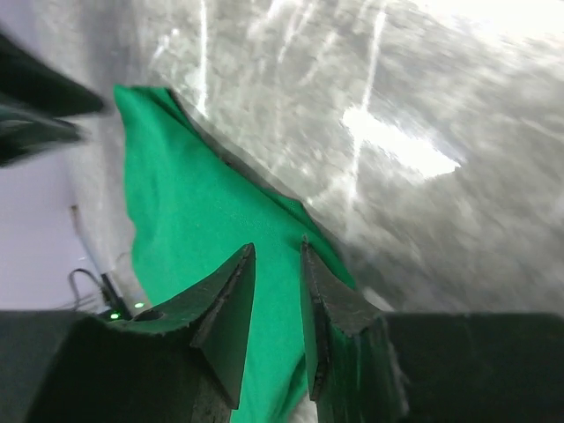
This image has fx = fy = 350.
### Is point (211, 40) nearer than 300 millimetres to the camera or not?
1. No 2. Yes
2

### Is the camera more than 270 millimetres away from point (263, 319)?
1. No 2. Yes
1

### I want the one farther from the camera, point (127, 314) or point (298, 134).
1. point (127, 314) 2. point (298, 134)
1

